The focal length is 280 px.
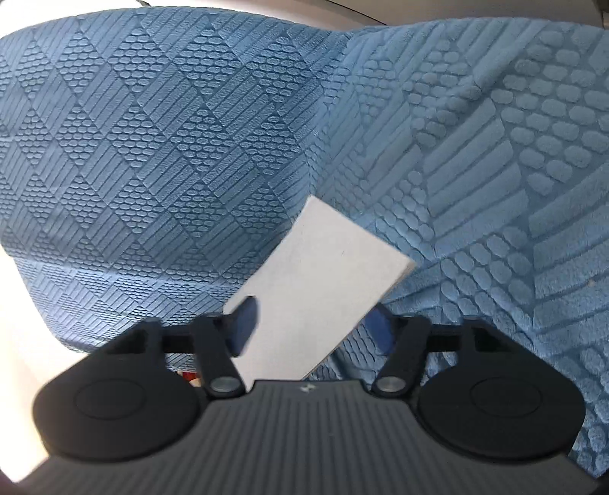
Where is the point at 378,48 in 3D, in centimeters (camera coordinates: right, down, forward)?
(5.8, -15.8, 19.3)

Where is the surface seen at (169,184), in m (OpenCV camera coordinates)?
(-0.168, -0.063, 0.308)

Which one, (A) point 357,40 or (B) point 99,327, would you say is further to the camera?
(B) point 99,327

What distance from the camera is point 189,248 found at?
0.356 metres

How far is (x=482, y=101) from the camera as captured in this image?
0.360 feet

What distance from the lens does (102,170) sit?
27.1 centimetres

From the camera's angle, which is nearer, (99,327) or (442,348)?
(442,348)

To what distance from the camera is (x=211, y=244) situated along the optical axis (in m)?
0.362

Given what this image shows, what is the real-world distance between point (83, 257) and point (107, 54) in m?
0.276

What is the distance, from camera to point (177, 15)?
0.669 feet

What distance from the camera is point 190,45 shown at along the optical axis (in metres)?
0.229

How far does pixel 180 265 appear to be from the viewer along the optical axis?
36.1 centimetres

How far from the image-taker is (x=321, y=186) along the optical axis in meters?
0.278

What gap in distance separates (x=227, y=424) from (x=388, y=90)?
0.690 feet

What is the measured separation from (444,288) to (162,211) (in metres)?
0.323

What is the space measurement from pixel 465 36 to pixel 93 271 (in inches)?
19.34

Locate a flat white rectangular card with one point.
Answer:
(324, 289)

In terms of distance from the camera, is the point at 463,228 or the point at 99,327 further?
the point at 99,327
